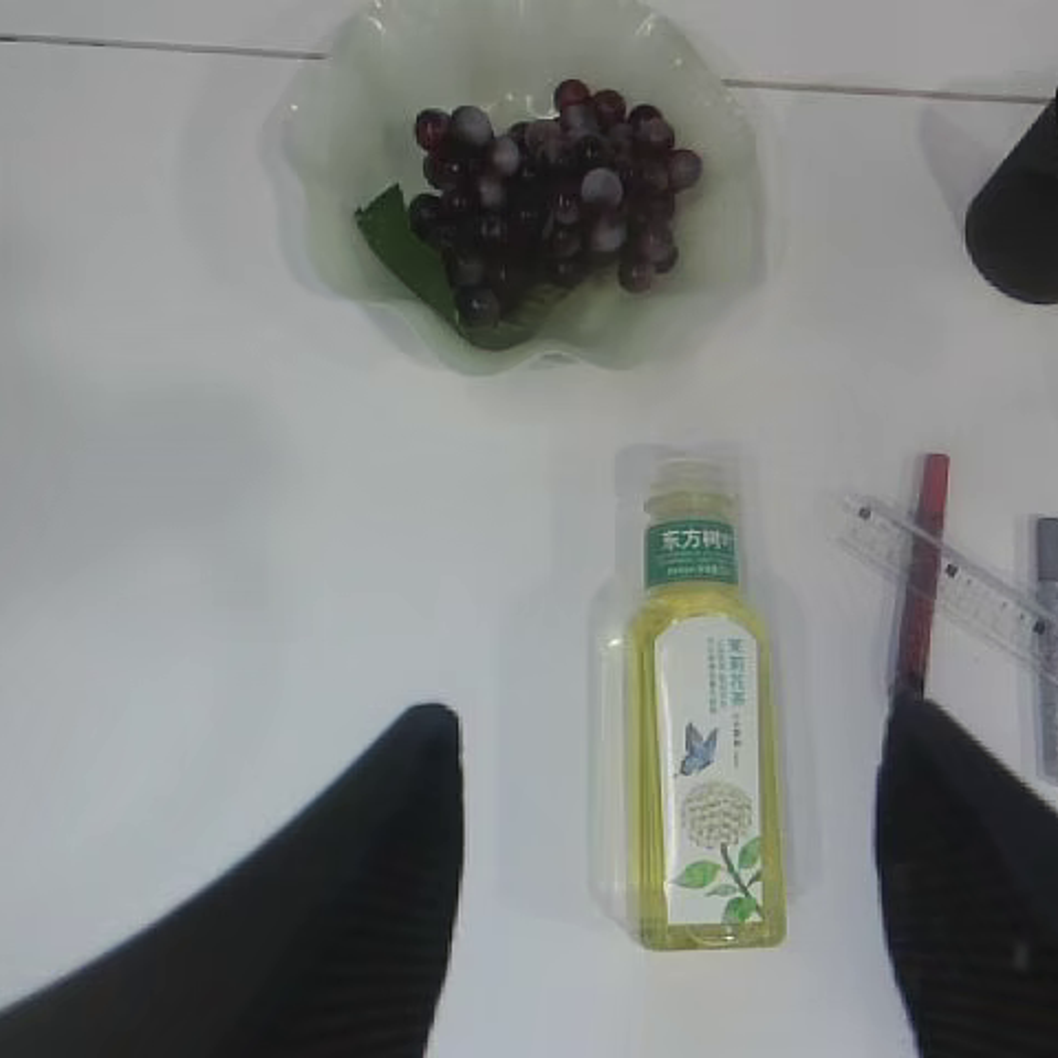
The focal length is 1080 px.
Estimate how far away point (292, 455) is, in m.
0.503
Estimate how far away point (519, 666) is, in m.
0.491
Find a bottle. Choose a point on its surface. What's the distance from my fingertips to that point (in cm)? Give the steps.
Where the fingertips would meet: pixel (672, 777), depth ≈ 12.0 cm
Bottle: pixel (706, 838), depth ≈ 42.3 cm
Forward = object depth − fingertip depth = 42.3 − 12.0 = 30.3 cm
Right of the fingertips ≈ 1.9 cm
Down from the fingertips ≈ 10.3 cm
Total distance = √(forward² + right² + down²) = √(30.3² + 1.9² + 10.3²) = 32.1 cm
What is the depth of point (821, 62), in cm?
61.6
